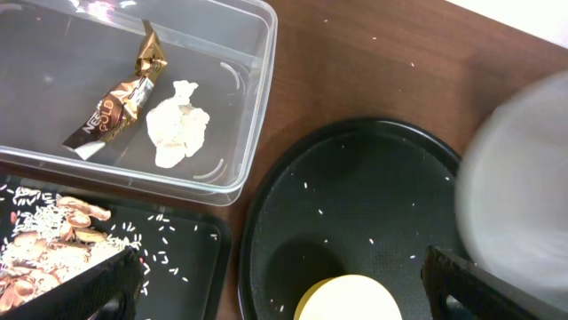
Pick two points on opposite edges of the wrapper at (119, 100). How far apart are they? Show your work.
Real size ~ 14.0 cm
Opposite edges: (82, 157), (159, 41)
Apparent size = sqrt((159 - 82)**2 + (157 - 41)**2) = 139 px
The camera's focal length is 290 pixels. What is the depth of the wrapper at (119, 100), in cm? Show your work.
Distance from the camera = focal length * real size / apparent size = 290 * 14.0 / 139 = 29.2 cm
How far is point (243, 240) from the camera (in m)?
0.32
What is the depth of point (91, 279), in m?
0.07
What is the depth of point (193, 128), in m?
0.30
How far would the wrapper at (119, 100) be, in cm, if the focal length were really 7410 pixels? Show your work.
Distance from the camera = focal length * real size / apparent size = 7410 * 14.0 / 139 = 746.3 cm
